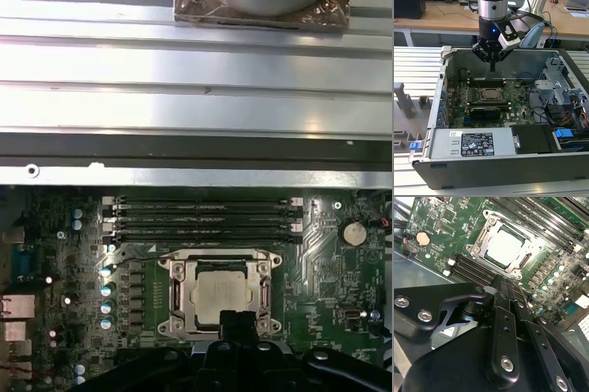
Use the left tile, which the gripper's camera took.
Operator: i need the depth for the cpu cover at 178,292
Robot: about 26.3 centimeters
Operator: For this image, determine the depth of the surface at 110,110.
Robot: about 29.2 centimeters
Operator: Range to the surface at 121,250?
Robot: about 26.7 centimeters
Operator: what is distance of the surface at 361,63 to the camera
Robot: about 29.4 centimeters
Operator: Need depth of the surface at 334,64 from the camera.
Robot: about 29.4 centimeters
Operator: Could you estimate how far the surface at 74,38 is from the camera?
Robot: about 29.4 centimeters
